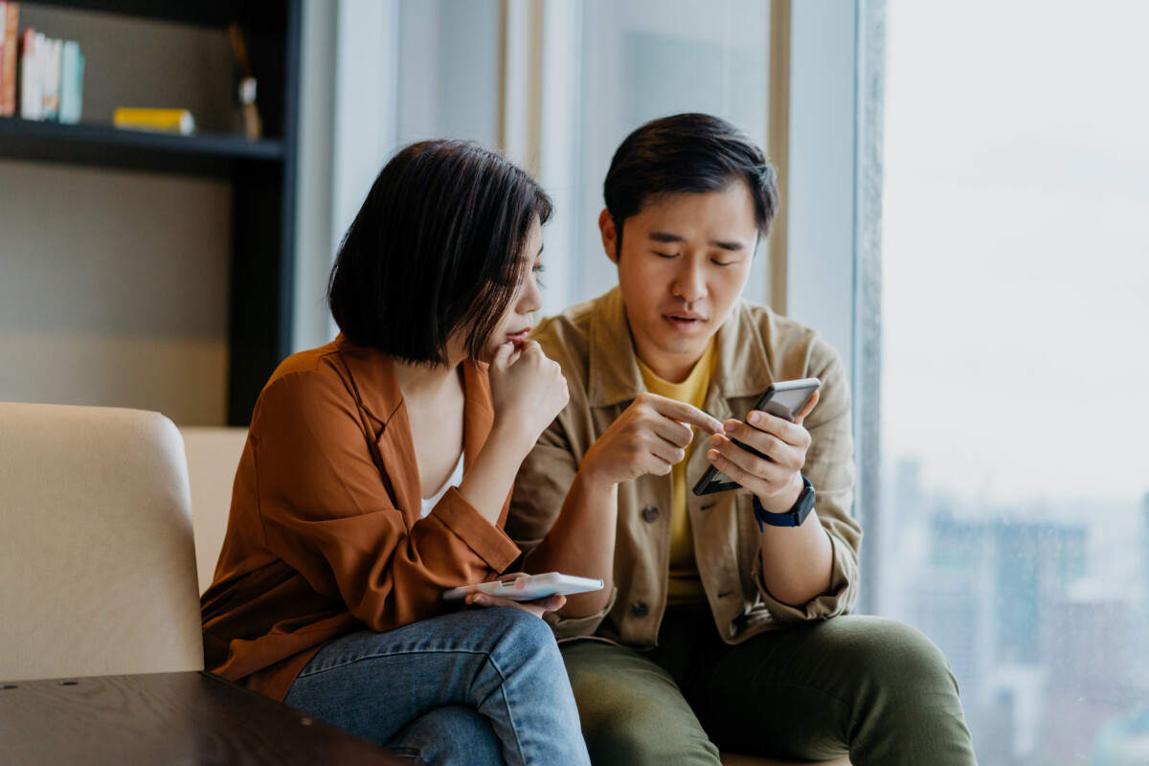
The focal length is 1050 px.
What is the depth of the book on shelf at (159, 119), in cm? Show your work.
Edge pixels: (113, 119), (195, 122)
Physical size ~ 20.3 cm
Size in the image = sqrt((195 - 113)**2 + (122 - 119)**2) = 82 px
Distance from the camera = focal length * physical size / size in the image = 1050 * 20.3 / 82 = 259.9 cm
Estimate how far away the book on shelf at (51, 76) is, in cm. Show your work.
Edge pixels: (49, 37), (49, 119)
Physical size ~ 19.6 cm
Size in the image = 119 - 37 = 82 px
Distance from the camera = focal length * physical size / size in the image = 1050 * 19.6 / 82 = 251.0 cm
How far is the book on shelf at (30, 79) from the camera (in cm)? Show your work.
Edge pixels: (31, 28), (29, 119)
Physical size ~ 21.4 cm
Size in the image = sqrt((31 - 29)**2 + (119 - 28)**2) = 91 px
Distance from the camera = focal length * physical size / size in the image = 1050 * 21.4 / 91 = 246.9 cm
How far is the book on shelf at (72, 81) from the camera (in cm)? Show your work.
Edge pixels: (73, 41), (70, 123)
Physical size ~ 19.9 cm
Size in the image = sqrt((73 - 70)**2 + (123 - 41)**2) = 82 px
Distance from the camera = focal length * physical size / size in the image = 1050 * 19.9 / 82 = 254.8 cm
